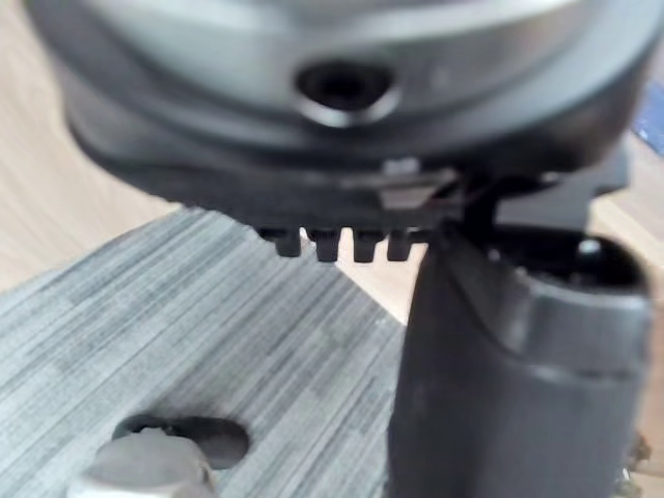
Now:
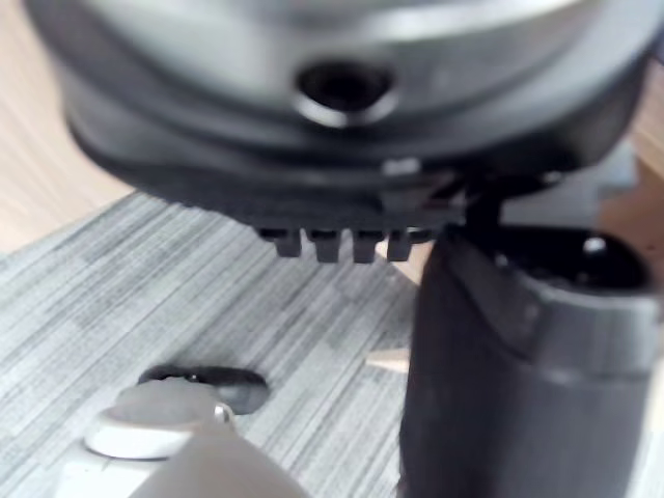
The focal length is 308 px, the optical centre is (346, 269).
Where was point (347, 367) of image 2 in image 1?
[332, 418]
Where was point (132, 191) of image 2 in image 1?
[124, 231]
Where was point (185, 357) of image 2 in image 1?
[164, 405]
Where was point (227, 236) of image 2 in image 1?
[217, 276]
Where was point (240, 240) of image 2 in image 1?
[229, 280]
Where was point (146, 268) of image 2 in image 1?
[132, 310]
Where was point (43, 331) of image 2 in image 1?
[22, 375]
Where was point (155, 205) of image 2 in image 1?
[146, 246]
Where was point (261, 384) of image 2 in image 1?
[242, 436]
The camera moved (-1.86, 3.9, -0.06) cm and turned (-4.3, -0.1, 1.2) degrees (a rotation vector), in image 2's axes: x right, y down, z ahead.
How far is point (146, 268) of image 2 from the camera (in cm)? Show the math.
In image 1: (132, 310)
Lens distortion: small
With the camera's turn undone = (132, 310) rotated by (4.3, 0.1, -1.2) degrees = (135, 291)
Shift in y = 291 - 268 = 23 px
Pixels from centre = 291 - 269 = 22 px
Depth = (focal length × move down - pixels from centre × move ahead) / shift = (308 × 3.9 - 22 × (-0.06)) / 23 = (1201.2 - (-1.32)) / 23 = 1202.52 / 23 = 52.3 cm
